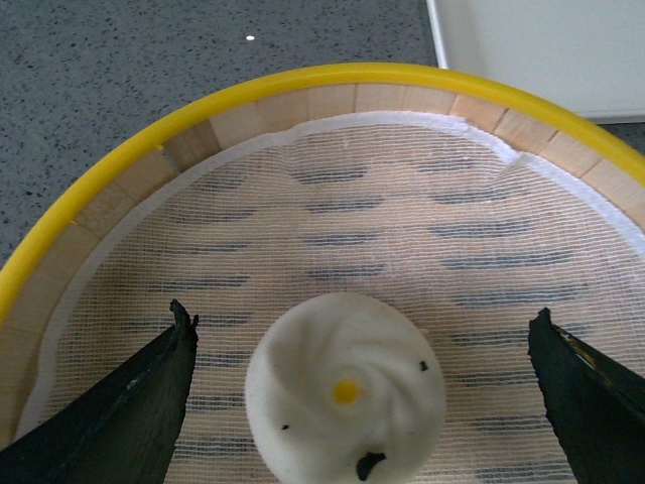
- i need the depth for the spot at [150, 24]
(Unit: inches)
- 9.1 inches.
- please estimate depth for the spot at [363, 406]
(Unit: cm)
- 9.7 centimetres.
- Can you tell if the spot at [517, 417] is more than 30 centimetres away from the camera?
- No.
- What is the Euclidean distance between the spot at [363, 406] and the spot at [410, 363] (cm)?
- 1.8 centimetres.
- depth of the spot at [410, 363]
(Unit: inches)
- 4.2 inches.
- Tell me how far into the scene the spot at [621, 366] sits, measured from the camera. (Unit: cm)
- 7.9 centimetres.
